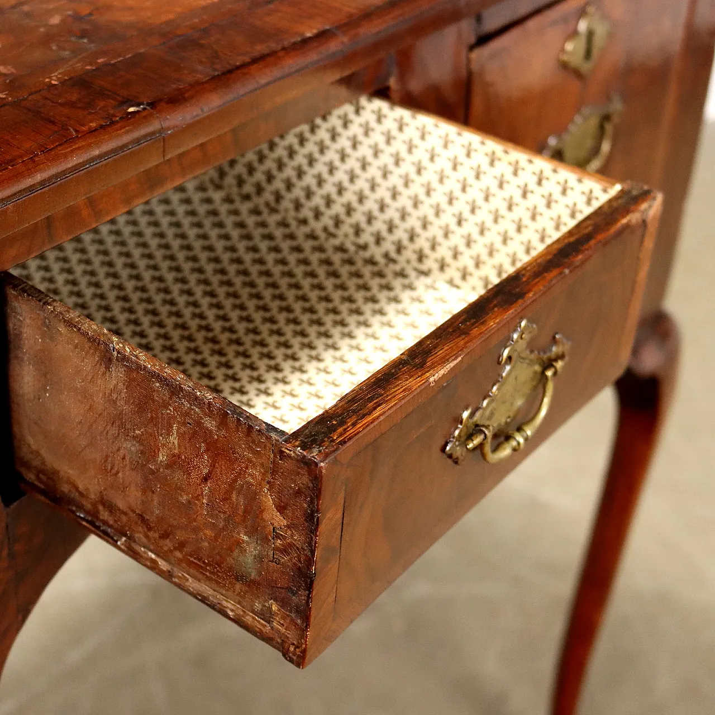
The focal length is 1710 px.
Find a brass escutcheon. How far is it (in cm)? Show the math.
Location: (510, 398)
Endpoints: (457, 462), (556, 334)
Size in the image = √((556 - 457)² + (462 - 334)²) = 162 px
Physical size ≈ 8.0 cm
Depth = focal length · physical size / size in the image = 1710 · 8.0 / 162 = 84.4 cm
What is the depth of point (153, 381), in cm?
74.6
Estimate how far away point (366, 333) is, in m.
0.981
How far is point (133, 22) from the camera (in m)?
0.888
